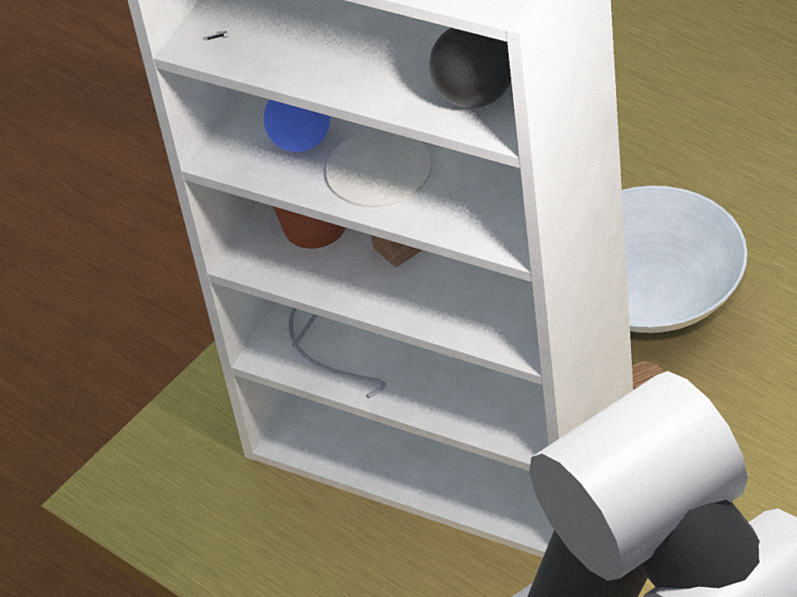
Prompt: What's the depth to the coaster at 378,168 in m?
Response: 2.03 m.

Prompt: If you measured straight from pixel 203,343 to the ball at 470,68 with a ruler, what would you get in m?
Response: 1.92 m.

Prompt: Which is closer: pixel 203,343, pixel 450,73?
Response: Pixel 450,73.

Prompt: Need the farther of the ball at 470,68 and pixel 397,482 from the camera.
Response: Pixel 397,482.

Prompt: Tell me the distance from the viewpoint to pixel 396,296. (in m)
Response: 2.12 m.

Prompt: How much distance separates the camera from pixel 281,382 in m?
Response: 2.24 m.

